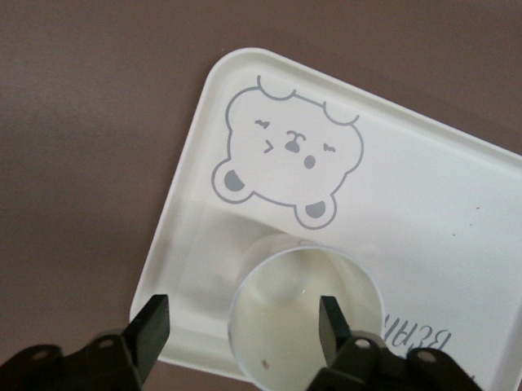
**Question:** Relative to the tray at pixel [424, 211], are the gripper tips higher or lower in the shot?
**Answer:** Lower.

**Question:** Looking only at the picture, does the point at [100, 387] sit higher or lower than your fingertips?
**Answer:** Lower.

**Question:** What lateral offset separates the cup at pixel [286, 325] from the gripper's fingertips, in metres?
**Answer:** 0.025 m right.

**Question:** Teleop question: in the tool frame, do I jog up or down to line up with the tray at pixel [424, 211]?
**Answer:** Up.

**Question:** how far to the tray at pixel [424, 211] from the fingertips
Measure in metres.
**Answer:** 0.163 m.

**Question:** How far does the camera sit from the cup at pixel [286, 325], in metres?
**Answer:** 0.208 m.

